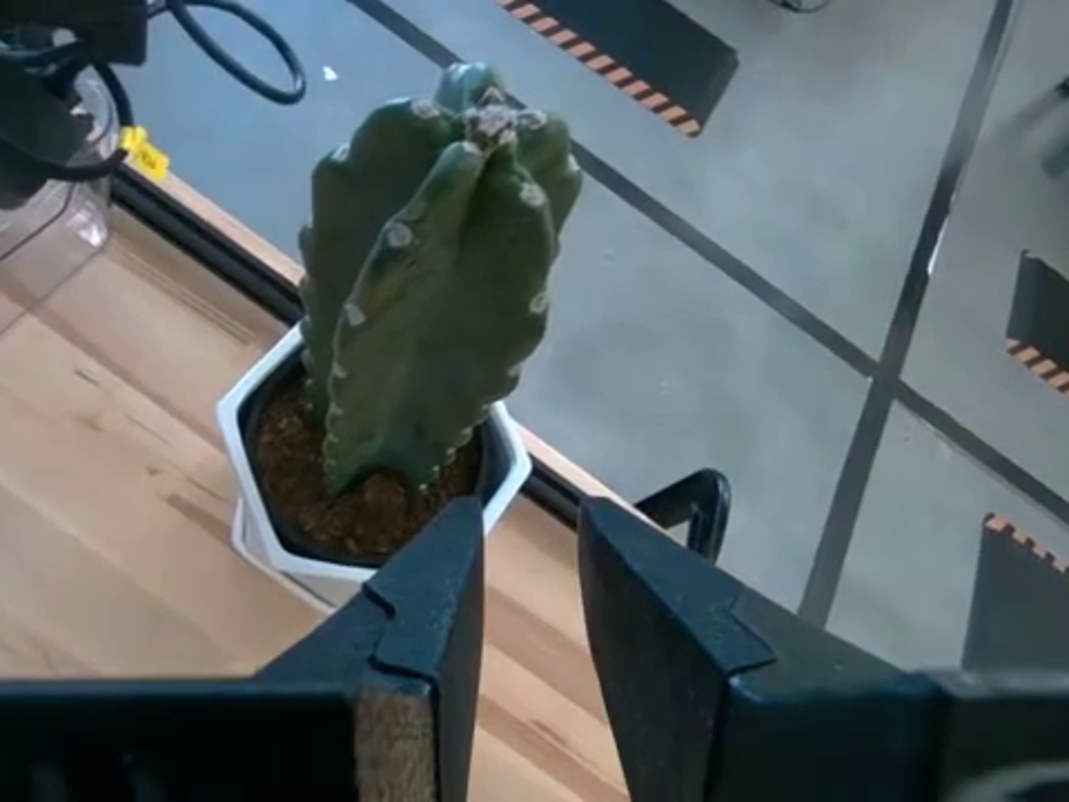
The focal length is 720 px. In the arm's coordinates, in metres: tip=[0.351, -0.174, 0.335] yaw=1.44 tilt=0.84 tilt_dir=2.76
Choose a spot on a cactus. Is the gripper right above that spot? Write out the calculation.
Cactus: at (448, 188)
Where the gripper would land: (326, 692)
Error right in the picture ≈ -0.015 m, after correcting for the viewing angle (in raw pixels, the point is right of the landing spot)
Error up in the picture ≈ 0.065 m
Picture right, in the arm's axes = (cos(yaw), sin(yaw)) = (cos(1.44), sin(1.44)) = (0.130, 0.991)
Picture up, in the arm's axes = (-sin(yaw), cos(yaw)) = (-0.991, 0.130)
Move = error right × picture right + error up × picture up = -0.015 × (0.130, 0.991) + 0.065 × (-0.991, 0.130) = (-0.066, -0.006) m
Target = tip + move = (0.351, -0.174) + (-0.066, -0.006) = (0.285, -0.180) m
Length of the move = √((-0.066)² + (-0.006)²) = 0.066 m
Lined up (within 0.02 m)? 0.066 ≥ 0.02, so no
